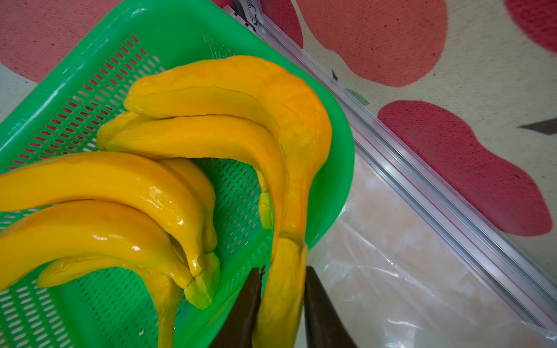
How far laterally do the gripper fingers have to travel to be aligned with the banana basket seen at x=151, y=36? -> 4.9 inches to the left
How far ahead along the tool axis is the banana basket seen at x=151, y=36 from the TCP? -> 6.3 inches
